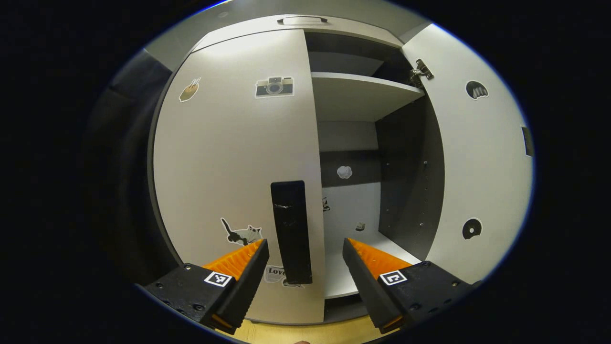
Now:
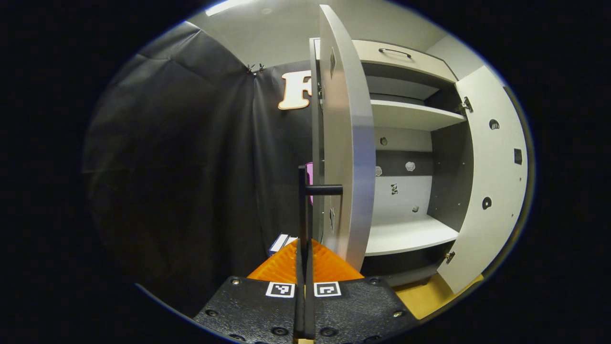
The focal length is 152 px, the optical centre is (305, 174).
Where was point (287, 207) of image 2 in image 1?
hidden
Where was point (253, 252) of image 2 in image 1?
hidden
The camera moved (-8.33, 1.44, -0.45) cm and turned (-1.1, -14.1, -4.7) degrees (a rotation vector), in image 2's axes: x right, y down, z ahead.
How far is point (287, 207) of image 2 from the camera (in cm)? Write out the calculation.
In image 1: hidden, so can't triangulate
Depth by eye ≈ 25.7 cm
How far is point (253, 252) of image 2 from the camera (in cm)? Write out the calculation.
In image 1: hidden, so can't triangulate
Depth by eye ≈ 23.9 cm
